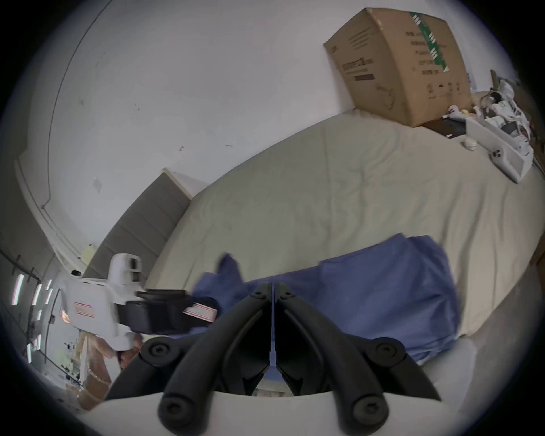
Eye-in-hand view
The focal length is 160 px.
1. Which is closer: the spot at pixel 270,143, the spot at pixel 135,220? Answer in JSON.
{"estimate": "spot at pixel 135,220"}
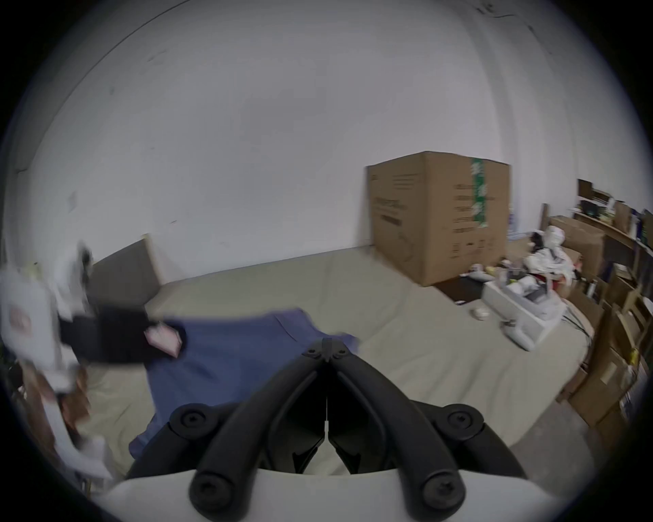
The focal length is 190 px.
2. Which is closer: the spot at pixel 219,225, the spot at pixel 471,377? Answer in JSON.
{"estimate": "spot at pixel 471,377"}
